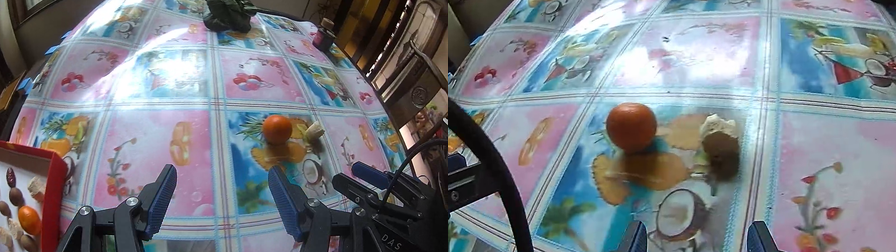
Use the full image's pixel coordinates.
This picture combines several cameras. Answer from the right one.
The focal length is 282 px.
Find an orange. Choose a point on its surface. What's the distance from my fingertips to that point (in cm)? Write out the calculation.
Where the fingertips would meet: at (695, 236), depth ≈ 12.9 cm
Orange: at (631, 126), depth ≈ 17.6 cm
Ahead = object depth − fingertip depth = 17.6 − 12.9 = 4.7 cm
Right of the fingertips ≈ -4.0 cm
Down from the fingertips ≈ -5.7 cm
Total distance = √(ahead² + right² + down²) = √(4.7² + (-4.0)² + (-5.7)²) = 8.4 cm
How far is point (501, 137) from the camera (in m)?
0.245
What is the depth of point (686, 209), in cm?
16.4
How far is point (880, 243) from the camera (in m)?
0.126
